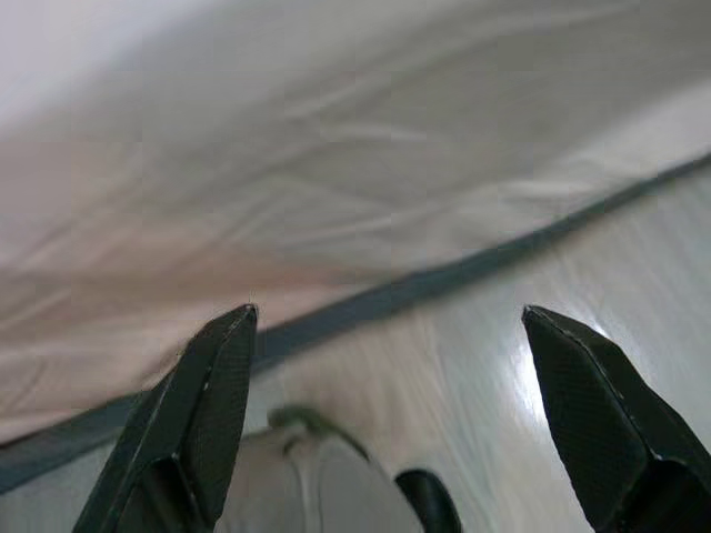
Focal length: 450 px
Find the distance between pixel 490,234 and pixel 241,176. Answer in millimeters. 182 mm
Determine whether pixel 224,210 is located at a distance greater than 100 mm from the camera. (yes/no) yes
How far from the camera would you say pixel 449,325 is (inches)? 21.2 in
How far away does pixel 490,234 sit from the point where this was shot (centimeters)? 30.0 cm
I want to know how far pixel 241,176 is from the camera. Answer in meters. 0.181 m
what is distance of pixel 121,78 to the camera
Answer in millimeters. 141 mm
